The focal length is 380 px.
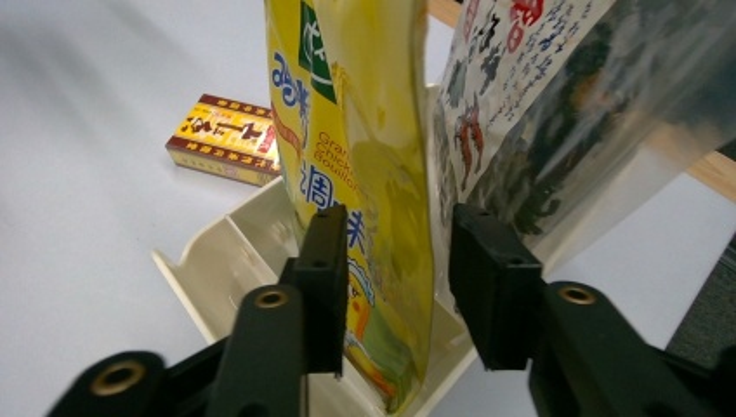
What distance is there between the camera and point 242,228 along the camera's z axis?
22.9cm

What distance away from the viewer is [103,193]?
0.280 meters

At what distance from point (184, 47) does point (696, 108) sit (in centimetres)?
41.1

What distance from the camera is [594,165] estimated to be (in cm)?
11.1

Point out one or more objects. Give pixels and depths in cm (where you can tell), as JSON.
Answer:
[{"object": "clear bag", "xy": [556, 112]}, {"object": "cream tray", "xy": [226, 261], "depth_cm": 23.0}, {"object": "yellow pouch", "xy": [365, 131], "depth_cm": 8.8}]

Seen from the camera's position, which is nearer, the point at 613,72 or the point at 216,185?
the point at 613,72

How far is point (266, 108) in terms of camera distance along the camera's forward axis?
30.3 centimetres

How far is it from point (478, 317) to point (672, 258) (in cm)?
28.2

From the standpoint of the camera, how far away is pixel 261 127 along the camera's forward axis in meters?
0.292

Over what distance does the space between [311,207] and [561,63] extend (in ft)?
0.314

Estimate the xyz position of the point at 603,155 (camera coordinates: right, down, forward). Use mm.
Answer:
(68, -15, 107)

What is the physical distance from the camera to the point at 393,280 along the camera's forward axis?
0.108 meters

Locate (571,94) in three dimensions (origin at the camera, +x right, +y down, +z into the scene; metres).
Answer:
(0.063, -0.035, 0.116)

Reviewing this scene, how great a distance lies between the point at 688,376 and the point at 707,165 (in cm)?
39.1

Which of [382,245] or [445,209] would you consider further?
[445,209]

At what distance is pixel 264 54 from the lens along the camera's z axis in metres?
0.375

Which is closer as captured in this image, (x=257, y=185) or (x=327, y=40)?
(x=327, y=40)

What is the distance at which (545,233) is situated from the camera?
0.441 ft
